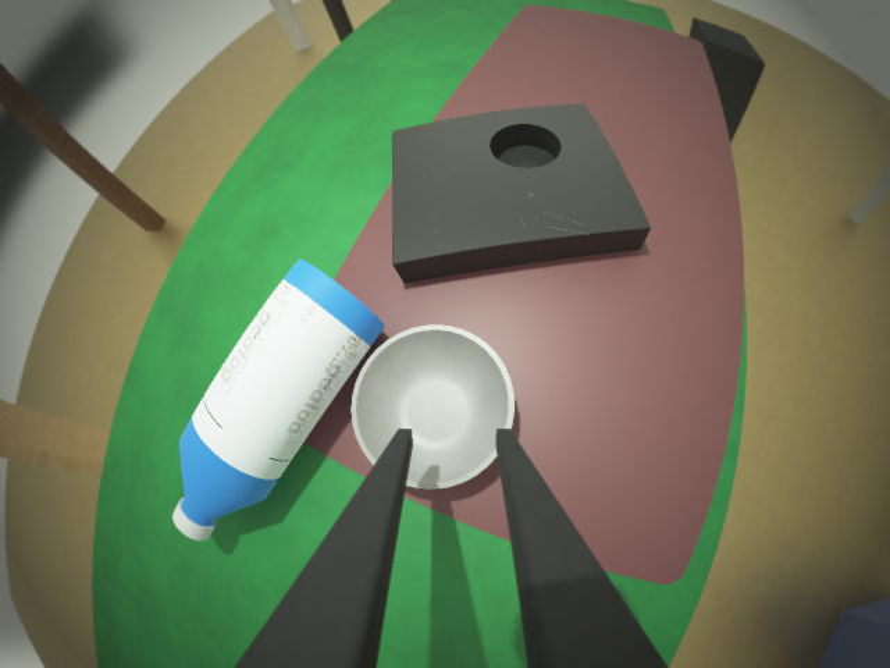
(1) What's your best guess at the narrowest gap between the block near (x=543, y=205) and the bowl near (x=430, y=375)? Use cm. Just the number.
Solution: 4.5
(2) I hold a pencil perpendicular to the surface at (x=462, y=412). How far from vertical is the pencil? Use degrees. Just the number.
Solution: 0
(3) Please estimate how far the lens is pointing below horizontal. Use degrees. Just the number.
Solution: 67
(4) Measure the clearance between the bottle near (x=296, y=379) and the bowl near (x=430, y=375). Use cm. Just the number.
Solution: 0.5
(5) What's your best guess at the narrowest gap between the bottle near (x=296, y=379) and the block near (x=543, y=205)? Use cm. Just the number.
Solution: 3.5
